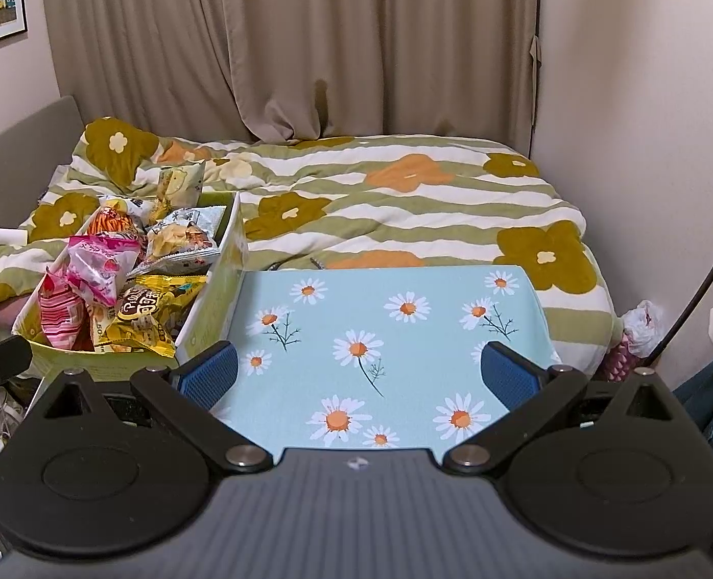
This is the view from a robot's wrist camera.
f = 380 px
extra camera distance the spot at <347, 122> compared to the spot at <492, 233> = 52.5cm
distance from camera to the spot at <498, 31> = 117.3cm
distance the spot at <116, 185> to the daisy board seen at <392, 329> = 119.9cm
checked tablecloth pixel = not in view
